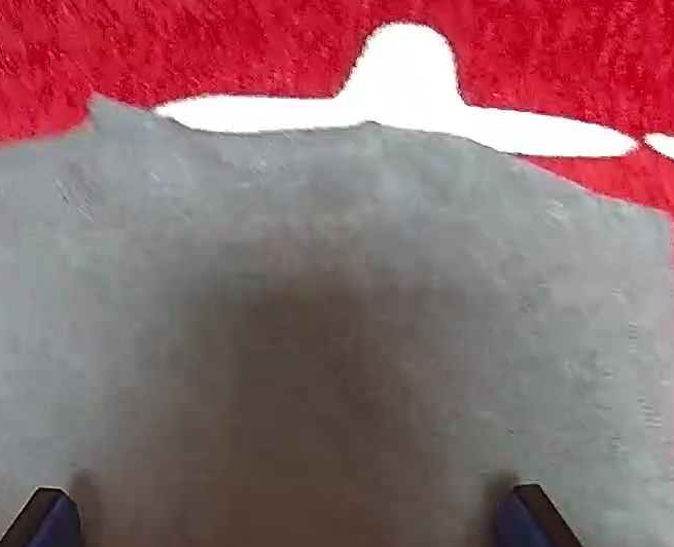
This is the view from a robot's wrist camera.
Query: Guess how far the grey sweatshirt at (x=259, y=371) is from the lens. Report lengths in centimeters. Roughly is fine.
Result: 14cm
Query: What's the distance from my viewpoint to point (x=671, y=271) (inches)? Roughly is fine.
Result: 6in
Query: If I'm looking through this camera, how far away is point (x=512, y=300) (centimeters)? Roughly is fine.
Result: 15cm
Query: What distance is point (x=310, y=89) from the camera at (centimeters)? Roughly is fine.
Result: 24cm
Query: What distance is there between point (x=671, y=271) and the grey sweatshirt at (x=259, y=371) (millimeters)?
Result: 112mm
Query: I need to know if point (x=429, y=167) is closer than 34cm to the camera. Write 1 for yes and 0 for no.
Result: 1
